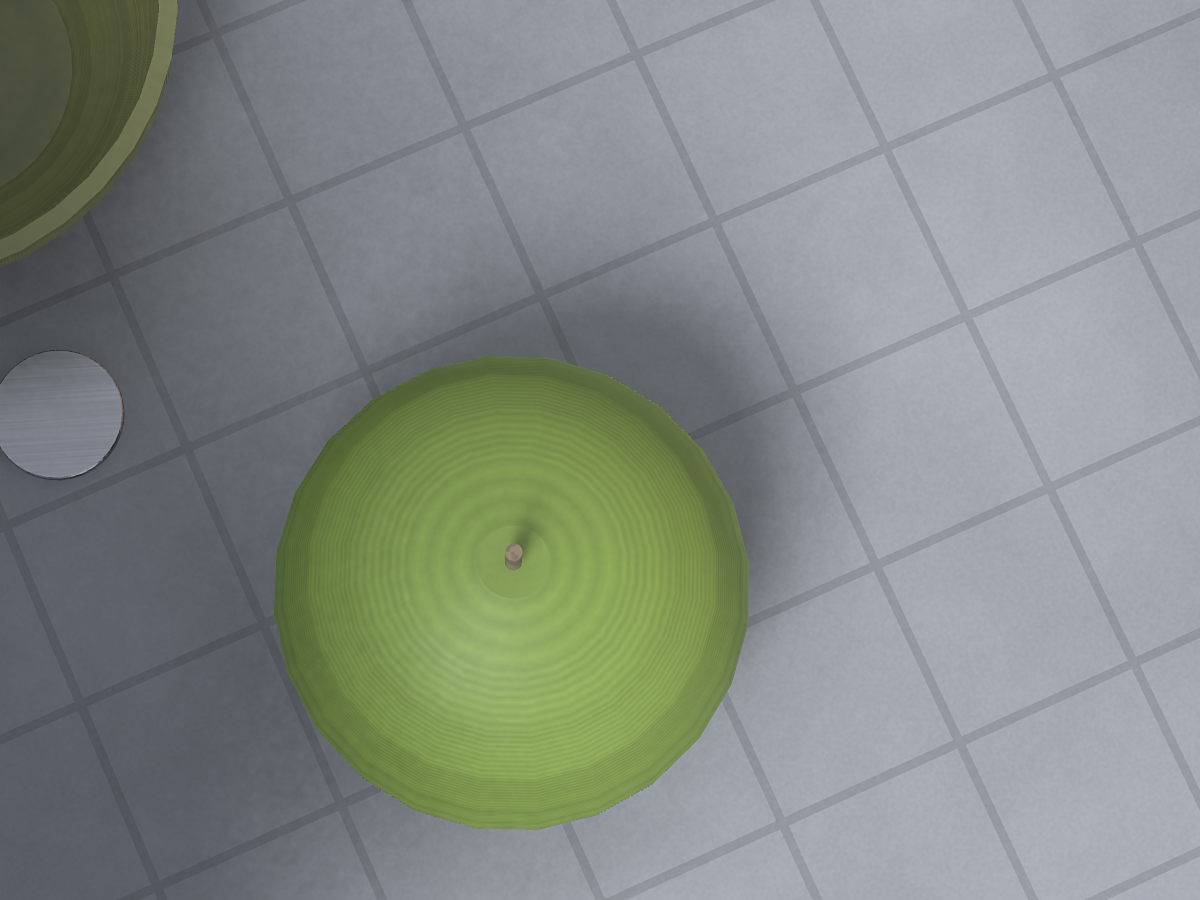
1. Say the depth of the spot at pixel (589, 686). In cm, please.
40.8 cm
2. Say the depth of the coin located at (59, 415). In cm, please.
47.5 cm
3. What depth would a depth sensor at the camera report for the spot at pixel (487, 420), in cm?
41.5 cm
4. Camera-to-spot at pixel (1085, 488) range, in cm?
48.1 cm
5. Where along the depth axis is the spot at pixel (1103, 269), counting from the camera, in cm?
48.8 cm
